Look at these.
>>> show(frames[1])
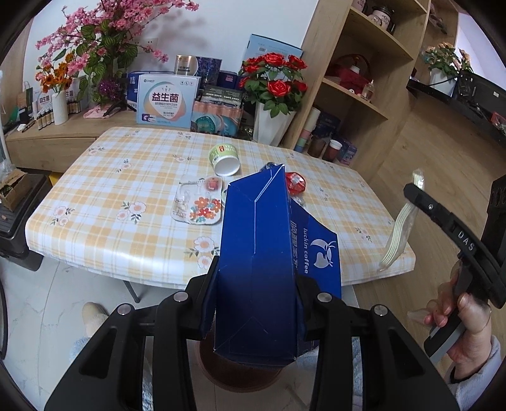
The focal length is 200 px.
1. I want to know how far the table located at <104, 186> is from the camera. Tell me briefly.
Around 15.0 inches.
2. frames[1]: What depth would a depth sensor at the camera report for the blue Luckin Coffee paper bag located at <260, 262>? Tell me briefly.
I'd estimate 4.0 inches.
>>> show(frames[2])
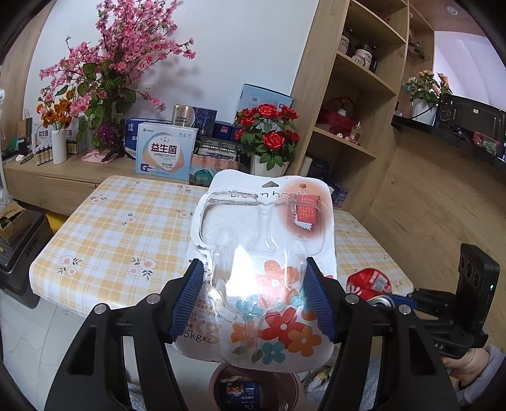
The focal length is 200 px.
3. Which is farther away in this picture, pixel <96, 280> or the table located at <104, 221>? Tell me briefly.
The table located at <104, 221> is farther.
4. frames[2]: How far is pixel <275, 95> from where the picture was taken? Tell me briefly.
Estimated at 34.8 inches.
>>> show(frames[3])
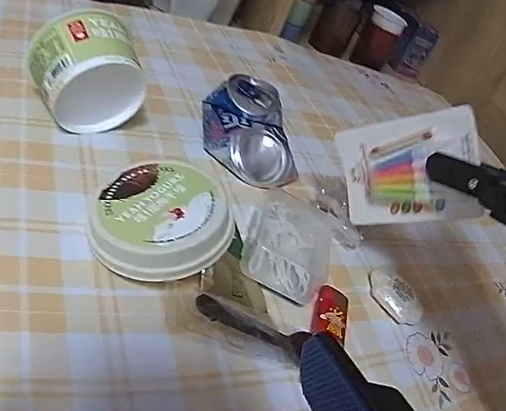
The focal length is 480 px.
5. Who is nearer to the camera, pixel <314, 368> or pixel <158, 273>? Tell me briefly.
Pixel <314, 368>, I think.
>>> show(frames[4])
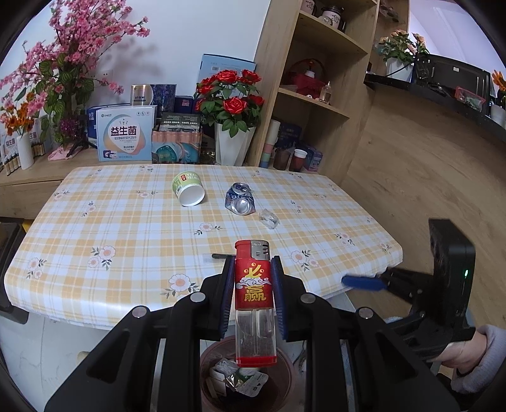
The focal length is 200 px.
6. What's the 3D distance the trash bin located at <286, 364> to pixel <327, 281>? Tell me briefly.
My estimate is 10.9 inches.
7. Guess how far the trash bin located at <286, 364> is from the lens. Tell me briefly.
I'd estimate 16.0 inches.
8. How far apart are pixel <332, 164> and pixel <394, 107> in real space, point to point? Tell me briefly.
Approximately 18.2 inches.
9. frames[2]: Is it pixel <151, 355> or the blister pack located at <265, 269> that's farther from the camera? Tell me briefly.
My answer is the blister pack located at <265, 269>.
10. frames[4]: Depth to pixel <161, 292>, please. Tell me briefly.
Its depth is about 11.3 inches.
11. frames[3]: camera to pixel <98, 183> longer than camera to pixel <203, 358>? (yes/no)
yes
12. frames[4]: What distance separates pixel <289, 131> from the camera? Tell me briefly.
It's about 41.5 inches away.
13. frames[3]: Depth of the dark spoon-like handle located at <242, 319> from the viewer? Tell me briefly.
The depth is 10.1 inches.
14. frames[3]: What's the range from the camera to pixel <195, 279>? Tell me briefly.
Maybe 11.4 inches.
